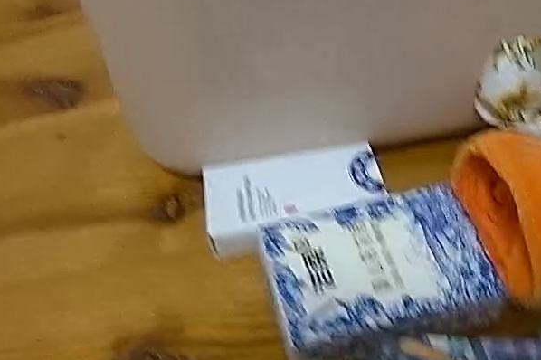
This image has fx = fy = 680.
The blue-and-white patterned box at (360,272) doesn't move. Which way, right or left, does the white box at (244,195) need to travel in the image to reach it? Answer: Right
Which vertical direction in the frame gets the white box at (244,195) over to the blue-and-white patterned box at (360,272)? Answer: Down
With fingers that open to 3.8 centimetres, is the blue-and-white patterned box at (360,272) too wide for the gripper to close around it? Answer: Yes
